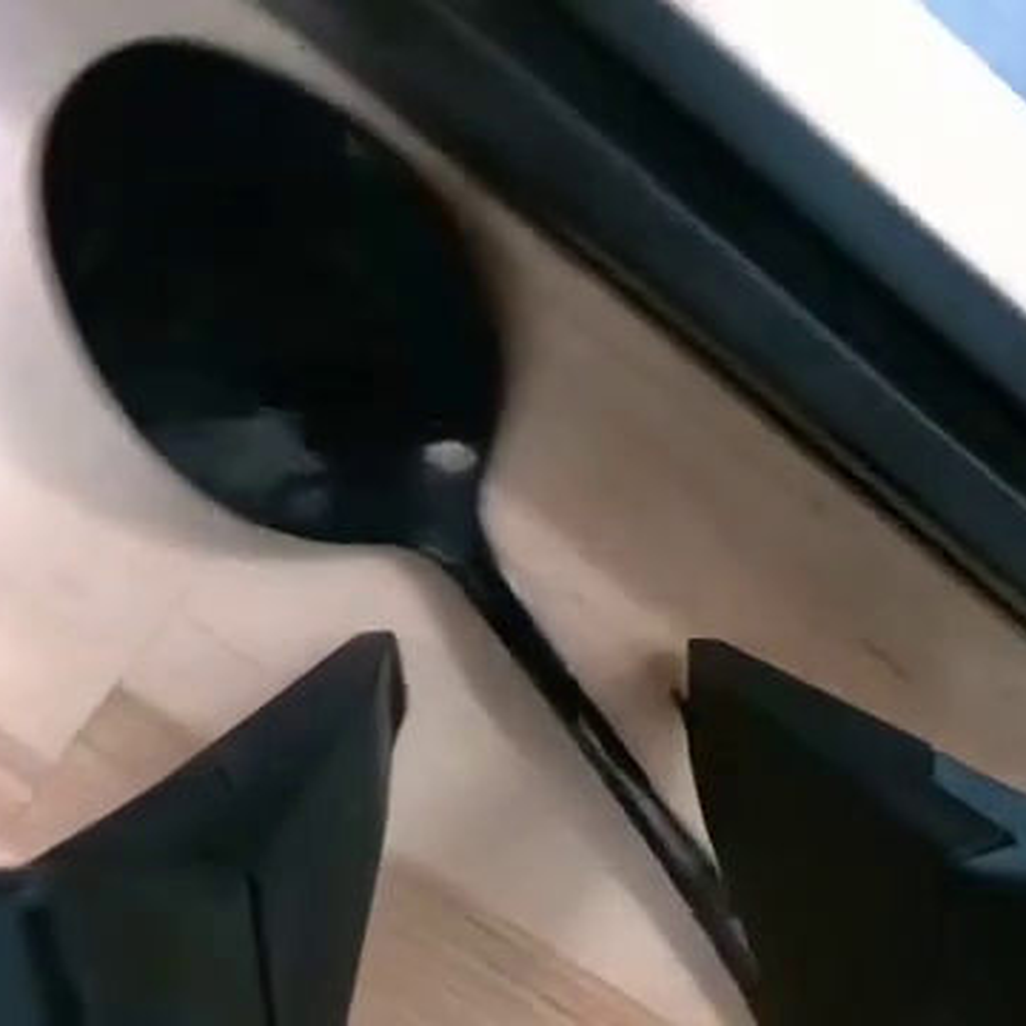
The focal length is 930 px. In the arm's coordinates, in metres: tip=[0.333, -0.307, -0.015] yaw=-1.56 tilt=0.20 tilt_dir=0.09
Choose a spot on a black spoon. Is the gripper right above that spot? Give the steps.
Black spoon: pixel (277, 320)
Where the gripper would land: (549, 668)
Error right in the picture ~ -0.027 m
Error up in the picture ~ 0.039 m
Picture right, in the arm's axes = (cos(yaw), sin(yaw)) = (cos(-1.56), sin(-1.56)) = (0.011, -1.000)
Picture up, in the arm's axes = (-sin(yaw), cos(yaw)) = (1.000, 0.011)
Move = error right * picture right + error up * picture up = -0.027 * (0.011, -1.000) + 0.039 * (1.000, 0.011) = (0.039, 0.027) m
Goal = tip + move = (0.333, -0.307) + (0.039, 0.027) = (0.372, -0.280) m
Length of the move = sqrt(0.039**2 + 0.027**2) = 0.047 m
Lined up (within 0.02 m)? 0.047 >= 0.02, so no
